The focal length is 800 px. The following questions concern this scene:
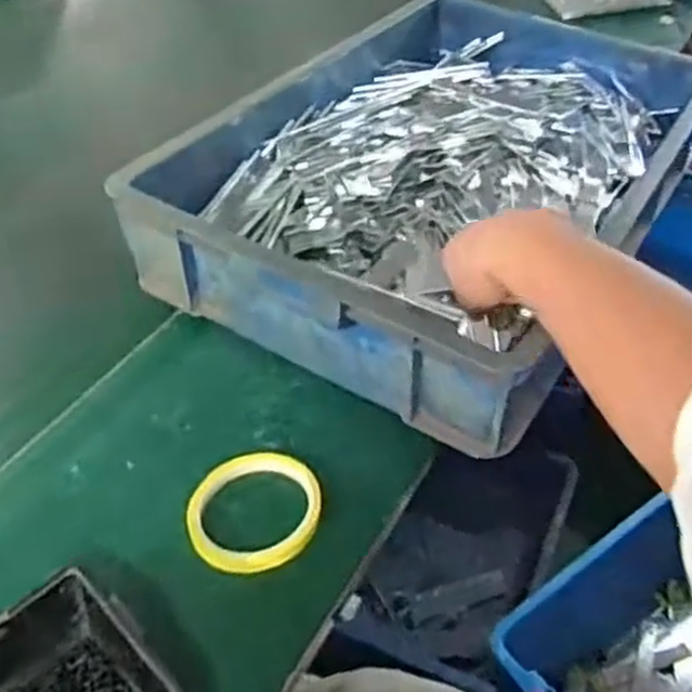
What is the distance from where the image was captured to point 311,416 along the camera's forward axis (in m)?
0.694

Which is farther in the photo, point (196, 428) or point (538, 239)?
point (196, 428)

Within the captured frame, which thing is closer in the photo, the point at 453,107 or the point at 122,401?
the point at 122,401

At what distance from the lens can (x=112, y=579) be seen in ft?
2.027

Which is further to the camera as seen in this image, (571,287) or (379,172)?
(379,172)

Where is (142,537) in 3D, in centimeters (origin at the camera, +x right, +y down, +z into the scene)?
(-14.6, 13.5, 64.0)

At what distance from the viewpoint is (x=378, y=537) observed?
0.639 meters

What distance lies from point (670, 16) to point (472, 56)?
0.570 m

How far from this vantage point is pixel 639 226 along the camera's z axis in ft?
2.610

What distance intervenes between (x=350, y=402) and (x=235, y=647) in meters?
0.197

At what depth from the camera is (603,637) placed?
4.006 ft

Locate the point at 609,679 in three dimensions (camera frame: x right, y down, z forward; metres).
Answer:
(0.385, 0.475, 1.216)

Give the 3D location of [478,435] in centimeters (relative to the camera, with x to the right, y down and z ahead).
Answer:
(10.6, 6.9, 64.5)

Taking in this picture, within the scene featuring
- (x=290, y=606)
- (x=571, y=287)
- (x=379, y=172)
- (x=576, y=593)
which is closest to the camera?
(x=571, y=287)

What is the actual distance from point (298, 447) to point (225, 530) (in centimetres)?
8.4

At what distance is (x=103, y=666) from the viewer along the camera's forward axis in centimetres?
56.4

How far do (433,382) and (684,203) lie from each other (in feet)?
2.748

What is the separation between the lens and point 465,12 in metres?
1.010

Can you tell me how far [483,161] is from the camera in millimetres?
861

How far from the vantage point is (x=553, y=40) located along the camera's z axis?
3.214 feet

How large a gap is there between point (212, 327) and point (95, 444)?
0.154 metres

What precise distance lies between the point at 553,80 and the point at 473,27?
0.132m

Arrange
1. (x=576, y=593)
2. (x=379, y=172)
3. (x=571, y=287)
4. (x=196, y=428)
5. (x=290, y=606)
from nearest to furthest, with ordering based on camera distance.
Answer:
(x=571, y=287)
(x=290, y=606)
(x=196, y=428)
(x=379, y=172)
(x=576, y=593)
